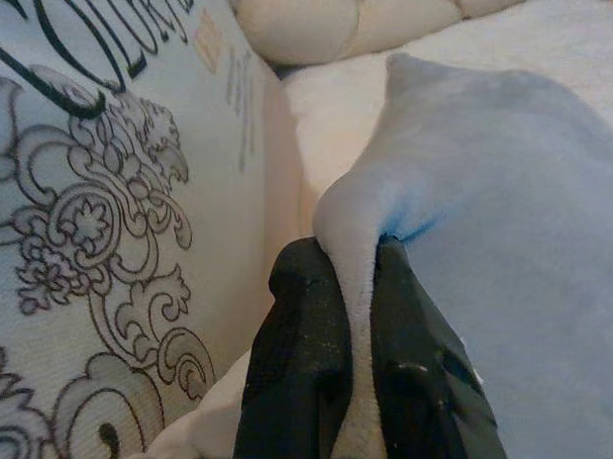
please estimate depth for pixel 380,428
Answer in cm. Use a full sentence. The distance from the camera to pixel 380,428 is 6.1 cm.
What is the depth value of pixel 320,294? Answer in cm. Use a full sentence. Looking through the camera, pixel 320,294 is about 7.0 cm away.
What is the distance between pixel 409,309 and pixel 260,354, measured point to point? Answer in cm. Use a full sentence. From pixel 409,309 to pixel 260,354 it is 2.5 cm.
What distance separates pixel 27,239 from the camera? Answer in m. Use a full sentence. The camera sees pixel 27,239 at a depth of 0.122 m.
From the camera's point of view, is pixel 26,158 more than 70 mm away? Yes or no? Yes.
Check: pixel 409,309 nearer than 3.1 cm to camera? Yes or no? No.
